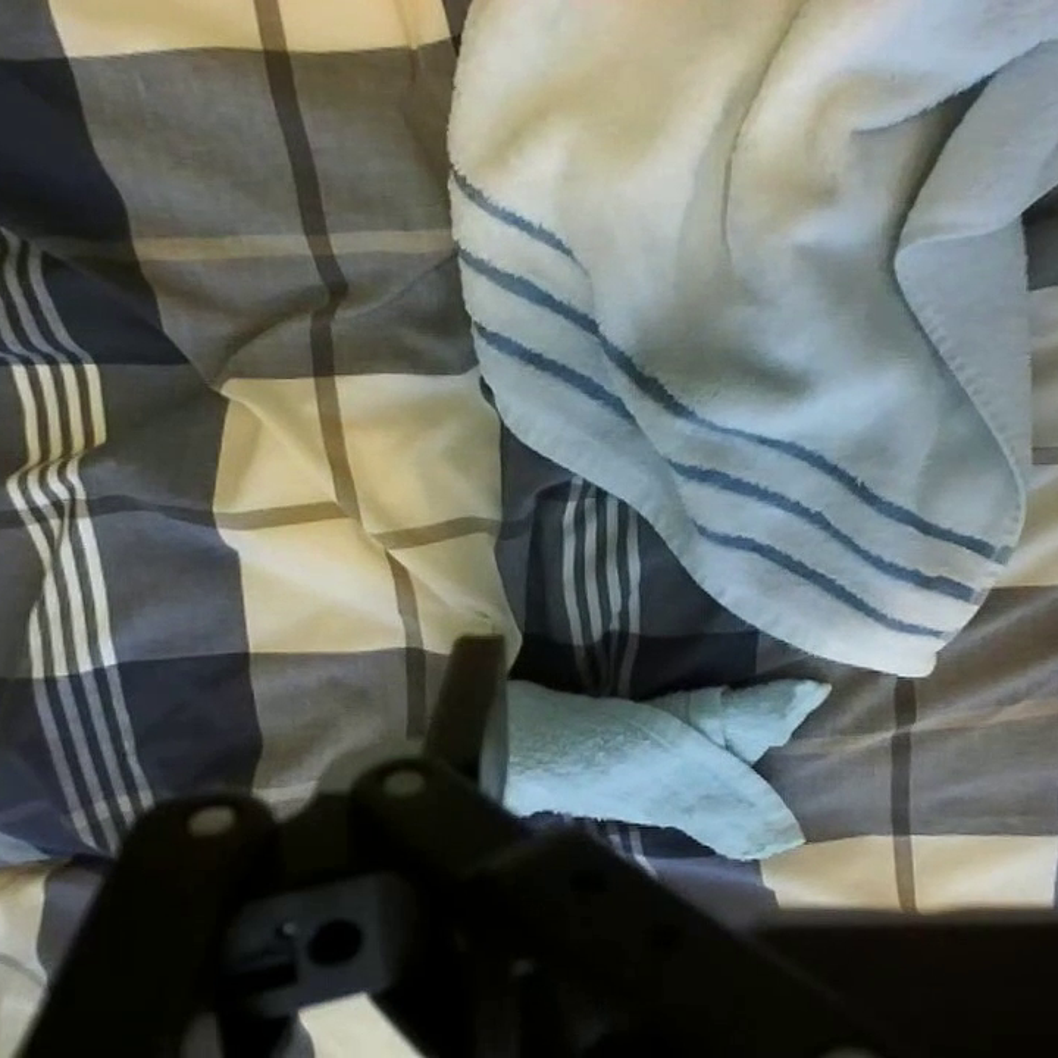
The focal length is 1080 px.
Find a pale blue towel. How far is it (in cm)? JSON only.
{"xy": [751, 166], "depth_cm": 39.2}
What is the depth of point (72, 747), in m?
0.54
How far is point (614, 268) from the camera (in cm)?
42.1
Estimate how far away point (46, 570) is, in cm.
50.0
